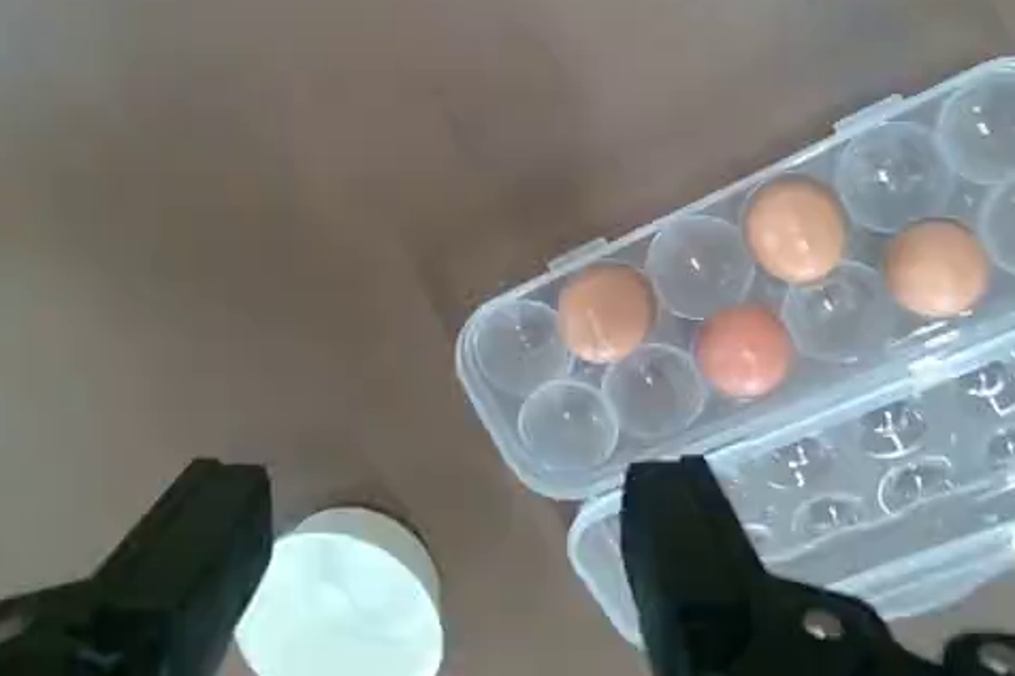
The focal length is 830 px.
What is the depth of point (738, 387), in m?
0.377
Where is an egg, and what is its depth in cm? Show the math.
Location: (937, 265)
Endpoints: (938, 220), (938, 316)
Apparent span = 316 − 220 = 96 px
True span ≈ 4.2 cm
Depth = focal length × true span / apparent span = 830 × 4.2 / 96 = 36.3 cm
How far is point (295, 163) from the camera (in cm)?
43.7
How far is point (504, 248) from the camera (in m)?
0.430
